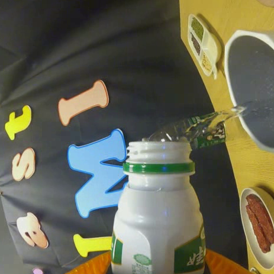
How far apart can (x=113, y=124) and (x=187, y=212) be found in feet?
2.397

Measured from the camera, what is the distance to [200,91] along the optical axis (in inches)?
28.43

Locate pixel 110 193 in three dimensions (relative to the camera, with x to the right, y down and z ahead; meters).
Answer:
(-0.111, 0.254, 0.744)

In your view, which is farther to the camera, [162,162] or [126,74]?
[126,74]

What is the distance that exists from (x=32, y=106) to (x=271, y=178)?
1110 millimetres

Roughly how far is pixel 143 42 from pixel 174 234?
3.002 ft

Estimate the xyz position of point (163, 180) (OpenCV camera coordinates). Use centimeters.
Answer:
(1.3, 2.4, 9.2)

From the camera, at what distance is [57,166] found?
2.787ft

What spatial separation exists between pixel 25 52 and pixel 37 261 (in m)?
1.335

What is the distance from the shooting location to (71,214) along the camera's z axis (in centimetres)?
78.1

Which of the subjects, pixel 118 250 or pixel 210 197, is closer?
pixel 118 250

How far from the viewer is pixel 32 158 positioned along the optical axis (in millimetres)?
909

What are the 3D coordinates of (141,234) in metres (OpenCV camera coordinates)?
(0.001, 0.054, 0.083)

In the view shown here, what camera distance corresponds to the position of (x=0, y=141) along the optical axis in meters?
1.029

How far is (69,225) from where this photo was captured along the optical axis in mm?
773

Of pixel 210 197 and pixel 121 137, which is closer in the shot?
pixel 210 197

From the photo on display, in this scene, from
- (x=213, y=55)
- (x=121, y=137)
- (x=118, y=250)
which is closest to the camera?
(x=118, y=250)

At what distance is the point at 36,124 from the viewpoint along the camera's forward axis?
93.8 centimetres

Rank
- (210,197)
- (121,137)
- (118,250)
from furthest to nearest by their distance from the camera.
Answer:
(121,137) > (210,197) > (118,250)

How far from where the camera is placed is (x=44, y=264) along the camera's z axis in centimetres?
77.9

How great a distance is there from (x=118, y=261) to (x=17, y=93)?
1217 mm

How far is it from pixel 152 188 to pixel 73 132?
32.25 inches

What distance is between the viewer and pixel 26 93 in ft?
3.211
